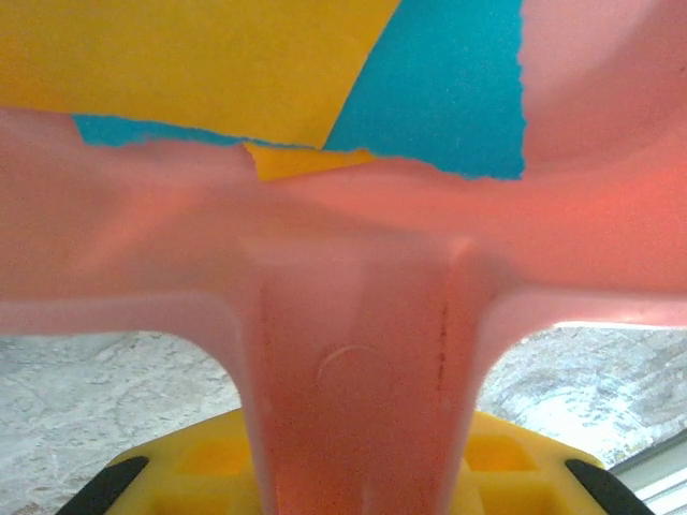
the table at [107, 408] z distance from camera = 11.9cm
viewer distance to the surface at [130, 339] = 10.4cm
the pink dustpan at [354, 322] depth from viewpoint = 5.4cm
the surface at [122, 101] depth (from camera) = 6.4cm
estimated depth of the surface at [482, 34] = 6.2cm
farthest of the surface at [553, 396] and the surface at [375, 112] = the surface at [553, 396]
the surface at [71, 407] distance to camera = 11.8cm
the pink dustpan at [354, 322]–the table at [107, 408] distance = 10.1cm
